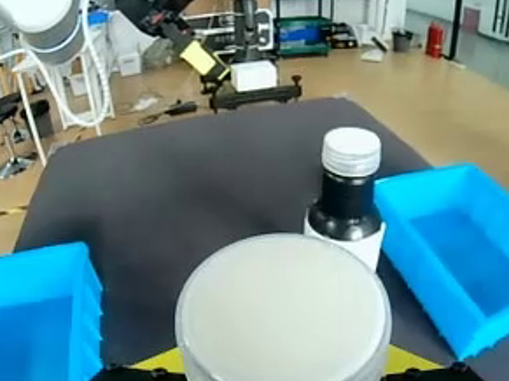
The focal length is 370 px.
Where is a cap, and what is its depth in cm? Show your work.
Pixel: (352, 149)
Edges: (322, 152), (380, 152)
Span in pixels = 380 - 322 = 58 px
Real span ~ 3.9 cm
Depth = focal length * real span / span in pixels = 370 * 3.9 / 58 = 24.9 cm
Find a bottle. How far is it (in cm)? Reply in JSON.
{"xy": [345, 217], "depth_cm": 27.0}
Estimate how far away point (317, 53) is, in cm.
389.9
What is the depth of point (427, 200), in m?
0.48
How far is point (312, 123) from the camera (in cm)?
73.0
